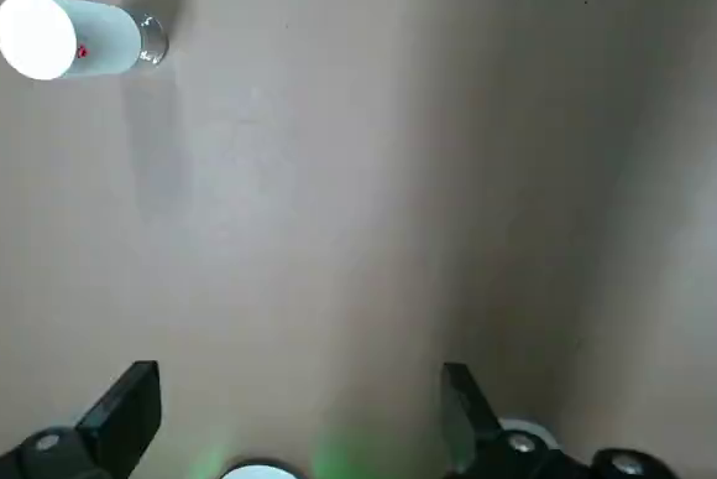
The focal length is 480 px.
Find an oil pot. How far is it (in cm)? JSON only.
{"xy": [71, 34], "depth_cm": 33.4}
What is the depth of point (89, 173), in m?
0.552
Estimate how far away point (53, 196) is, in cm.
56.2
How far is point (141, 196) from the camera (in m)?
0.558
